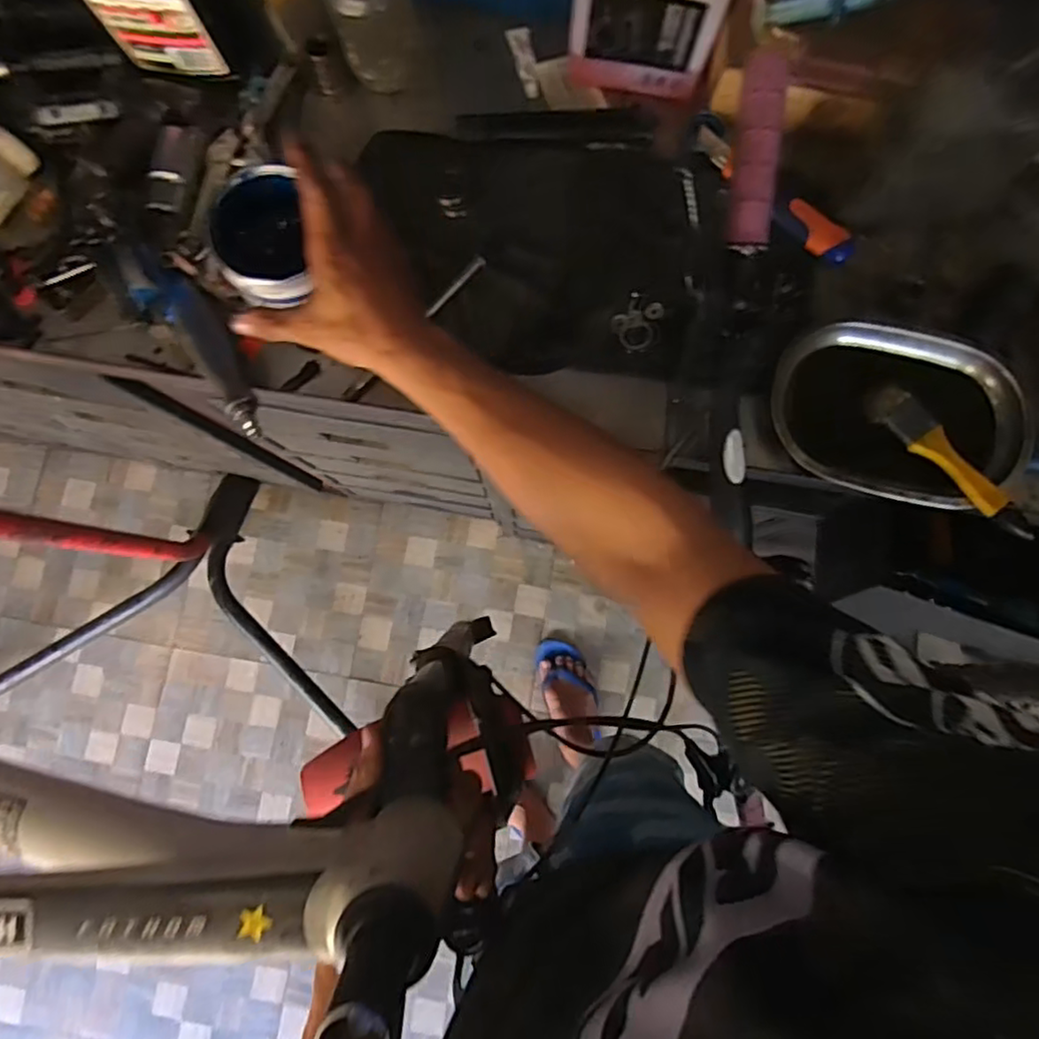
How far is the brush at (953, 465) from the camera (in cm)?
54.6
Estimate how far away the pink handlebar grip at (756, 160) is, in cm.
46.0
